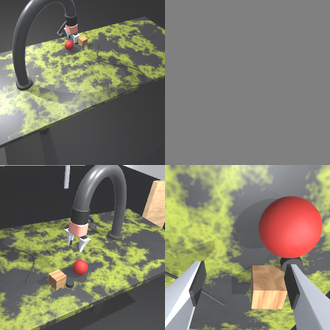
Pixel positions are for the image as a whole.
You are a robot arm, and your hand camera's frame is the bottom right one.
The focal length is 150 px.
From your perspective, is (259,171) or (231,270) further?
(231,270)

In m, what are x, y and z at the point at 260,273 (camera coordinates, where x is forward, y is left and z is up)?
(0.232, -0.021, -0.041)

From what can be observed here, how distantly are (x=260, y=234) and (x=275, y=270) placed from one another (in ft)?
0.338

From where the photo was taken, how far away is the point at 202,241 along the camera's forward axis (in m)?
0.214

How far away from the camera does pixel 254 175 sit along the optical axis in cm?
16.1

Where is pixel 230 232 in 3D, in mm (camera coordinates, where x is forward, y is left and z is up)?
(206, 23, 20)

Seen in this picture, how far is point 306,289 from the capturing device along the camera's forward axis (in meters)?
0.077

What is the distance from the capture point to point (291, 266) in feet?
0.318

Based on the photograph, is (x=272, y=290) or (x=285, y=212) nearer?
(x=285, y=212)

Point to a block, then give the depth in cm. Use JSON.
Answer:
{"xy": [267, 287], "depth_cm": 21.2}

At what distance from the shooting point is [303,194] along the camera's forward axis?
6.87 inches

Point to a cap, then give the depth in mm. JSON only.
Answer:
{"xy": [291, 261], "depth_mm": 223}

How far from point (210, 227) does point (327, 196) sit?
0.151 meters

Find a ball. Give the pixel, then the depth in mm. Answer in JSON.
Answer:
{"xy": [290, 227], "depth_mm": 131}

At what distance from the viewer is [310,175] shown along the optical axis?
0.161 m

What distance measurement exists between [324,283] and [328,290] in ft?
0.086

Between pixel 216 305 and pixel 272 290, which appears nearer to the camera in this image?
pixel 272 290

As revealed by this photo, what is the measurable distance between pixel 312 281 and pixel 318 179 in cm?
18.3

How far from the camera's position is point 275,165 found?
0.155m

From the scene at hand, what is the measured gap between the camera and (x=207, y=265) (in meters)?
0.245
